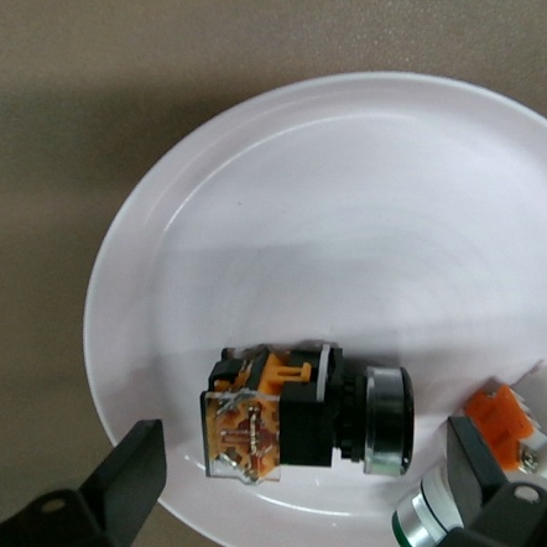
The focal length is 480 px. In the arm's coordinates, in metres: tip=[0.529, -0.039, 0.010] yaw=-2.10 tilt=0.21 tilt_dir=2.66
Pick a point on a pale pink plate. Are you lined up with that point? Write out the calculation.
Pale pink plate: pixel (371, 201)
Where the gripper would land: (305, 426)
Error right in the image ≈ 0.023 m
Error up in the image ≈ 0.075 m
Image right, in the arm's axes = (cos(yaw), sin(yaw)) = (cos(-2.10), sin(-2.10)) = (-0.505, -0.863)
Image up, in the arm's axes = (-sin(yaw), cos(yaw)) = (0.863, -0.505)
Move = error right × image right + error up × image up = 0.023 × (-0.505, -0.863) + 0.075 × (0.863, -0.505) = (0.053, -0.058) m
Goal = tip + move = (0.529, -0.039) + (0.053, -0.058) = (0.582, -0.097) m
Length of the move = √(0.053² + (-0.058)²) = 0.079 m
Lined up (within 0.02 m)? 0.079 ≥ 0.02, so no
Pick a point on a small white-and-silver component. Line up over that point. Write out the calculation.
Small white-and-silver component: pixel (532, 442)
Where the gripper would land: (305, 426)
Error right in the image ≈ 0.073 m
Error up in the image ≈ 0.002 m
Image right, in the arm's axes = (cos(yaw), sin(yaw)) = (cos(-2.10), sin(-2.10)) = (-0.505, -0.863)
Image up, in the arm's axes = (-sin(yaw), cos(yaw)) = (0.863, -0.505)
Move = error right × image right + error up × image up = 0.073 × (-0.505, -0.863) + 0.002 × (0.863, -0.505) = (-0.035, -0.064) m
Goal = tip + move = (0.529, -0.039) + (-0.035, -0.064) = (0.494, -0.103) m
Length of the move = √((-0.035)² + (-0.064)²) = 0.073 m
Lined up before moving (within 0.02 m)? 0.073 ≥ 0.02, so no
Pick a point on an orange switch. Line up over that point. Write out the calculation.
Orange switch: pixel (297, 417)
Where the gripper would land: (305, 426)
Error right in the image ≈ -0.001 m
Error up in the image ≈ 0.014 m
Image right, in the arm's axes = (cos(yaw), sin(yaw)) = (cos(-2.10), sin(-2.10)) = (-0.505, -0.863)
Image up, in the arm's axes = (-sin(yaw), cos(yaw)) = (0.863, -0.505)
Move = error right × image right + error up × image up = -0.001 × (-0.505, -0.863) + 0.014 × (0.863, -0.505) = (0.013, -0.006) m
Goal = tip + move = (0.529, -0.039) + (0.013, -0.006) = (0.542, -0.045) m
Length of the move = √(0.013² + (-0.006)²) = 0.014 m
Lined up before moving (within 0.02 m)? 0.014 < 0.02, so yes
